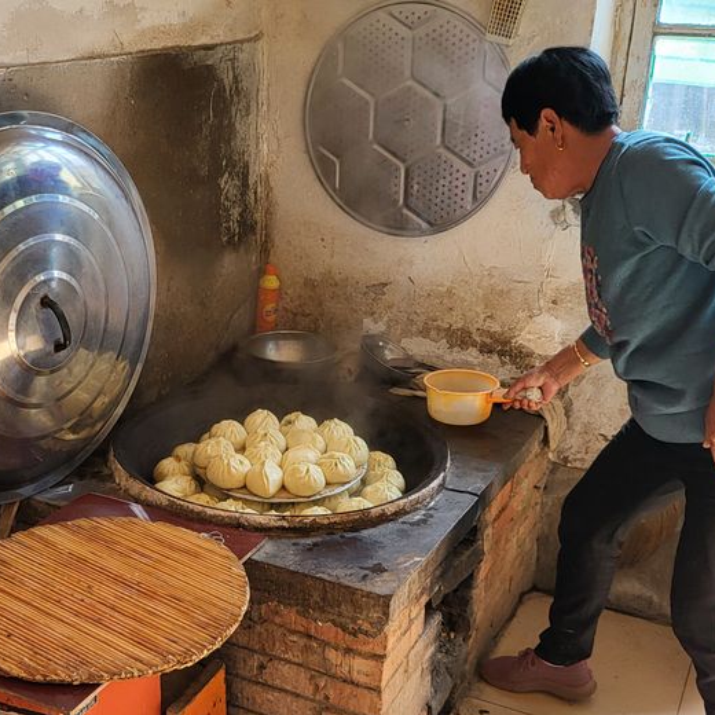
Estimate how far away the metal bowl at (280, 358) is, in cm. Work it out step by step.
Edges: (235, 353), (336, 358)
Real size ≈ 35.0 cm
Apparent size = √((336 − 235)² + (358 − 353)²) = 101 px
Focal length ≈ 1090 px
Depth = focal length × real size ÷ apparent size = 1090 × 35.0 ÷ 101 = 377.7 cm
